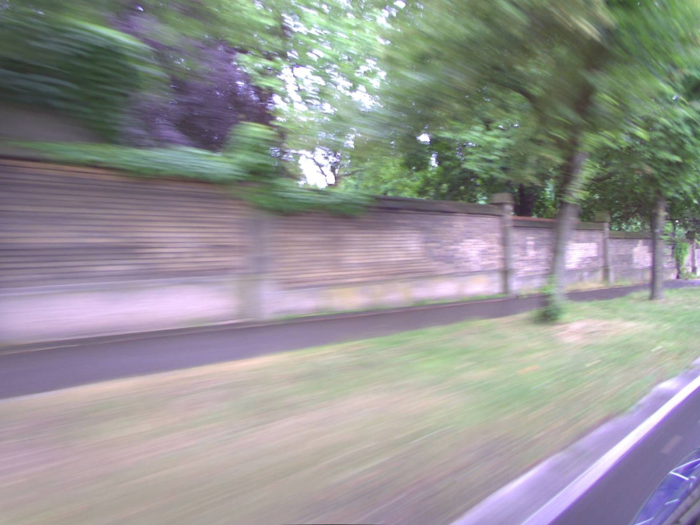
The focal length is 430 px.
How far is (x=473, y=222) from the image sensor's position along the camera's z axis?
12.4 metres

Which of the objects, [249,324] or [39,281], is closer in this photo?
[39,281]

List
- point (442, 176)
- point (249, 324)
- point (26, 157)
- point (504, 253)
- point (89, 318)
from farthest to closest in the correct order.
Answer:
point (442, 176) > point (504, 253) > point (249, 324) > point (89, 318) > point (26, 157)

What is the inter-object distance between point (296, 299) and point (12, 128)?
4999 millimetres

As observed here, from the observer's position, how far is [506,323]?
824 cm

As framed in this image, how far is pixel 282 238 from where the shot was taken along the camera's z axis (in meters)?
8.12

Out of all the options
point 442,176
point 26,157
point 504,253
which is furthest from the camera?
point 442,176

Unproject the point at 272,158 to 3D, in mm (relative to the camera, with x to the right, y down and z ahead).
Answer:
(-1358, -1742, 7513)

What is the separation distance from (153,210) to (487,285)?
31.7ft

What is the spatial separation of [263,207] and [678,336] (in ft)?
23.4

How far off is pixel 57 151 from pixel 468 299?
9737mm

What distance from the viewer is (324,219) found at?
29.0 ft

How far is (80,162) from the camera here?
5736 millimetres

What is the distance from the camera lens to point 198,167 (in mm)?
6763

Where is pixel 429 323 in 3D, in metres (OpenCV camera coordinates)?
(1.37, 1.00, 7.53)

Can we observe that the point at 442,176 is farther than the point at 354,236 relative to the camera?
Yes

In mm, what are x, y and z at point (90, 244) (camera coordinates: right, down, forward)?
(-3643, -245, 5973)

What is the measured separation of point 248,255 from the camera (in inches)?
301

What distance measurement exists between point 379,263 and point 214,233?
404 centimetres

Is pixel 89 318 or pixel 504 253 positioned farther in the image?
pixel 504 253

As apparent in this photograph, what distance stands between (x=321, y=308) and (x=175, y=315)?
9.72 feet

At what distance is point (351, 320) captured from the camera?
27.2ft

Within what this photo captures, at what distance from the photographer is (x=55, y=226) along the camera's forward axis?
18.6ft
